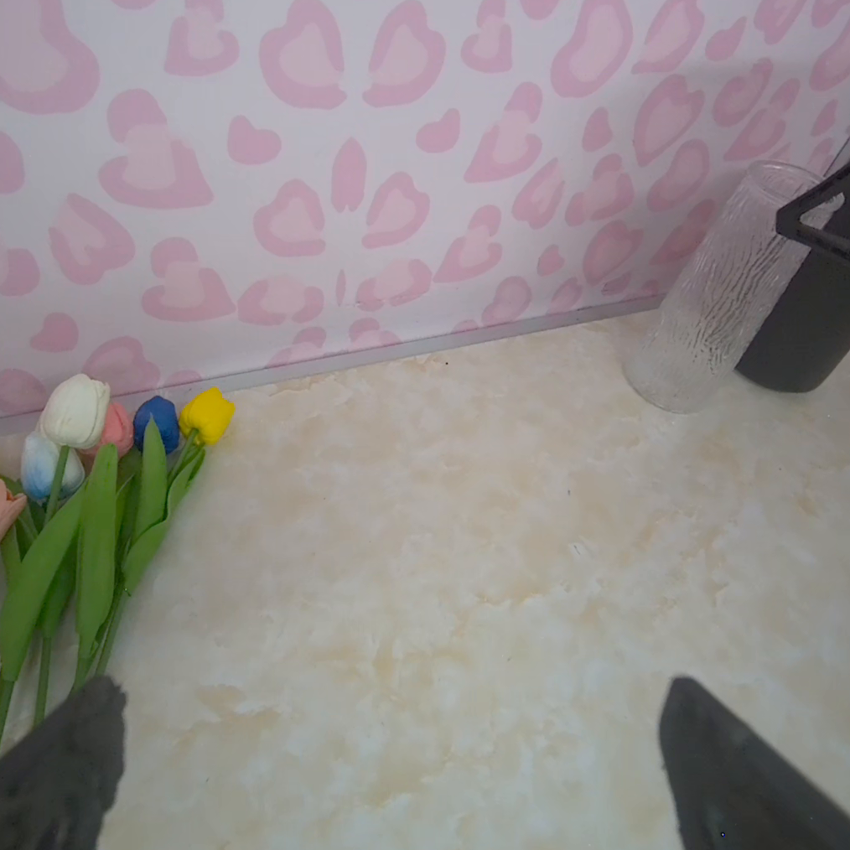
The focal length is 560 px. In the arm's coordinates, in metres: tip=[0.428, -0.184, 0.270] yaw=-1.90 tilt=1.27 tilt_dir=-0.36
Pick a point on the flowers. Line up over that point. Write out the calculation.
Flowers: pixel (38, 582)
Where the gripper would land: below the picture
Offset right in the picture ≈ -0.164 m
Offset up in the picture ≈ 0.124 m
Picture right, in the arm's axes = (cos(yaw), sin(yaw)) = (cos(-1.90), sin(-1.90)) = (-0.323, -0.946)
Picture up, in the arm's axes = (-sin(yaw), cos(yaw)) = (0.946, -0.323)
Move = offset right * picture right + offset up * picture up = -0.164 * (-0.323, -0.946) + 0.124 * (0.946, -0.323) = (0.170, 0.115) m
Target = tip + move = (0.428, -0.184) + (0.170, 0.115) = (0.598, -0.069) m
Length of the move = sqrt(0.170^2 + 0.115^2) = 0.205 m
Already lined up (within 0.02 m)? 0.205 >= 0.02, so no
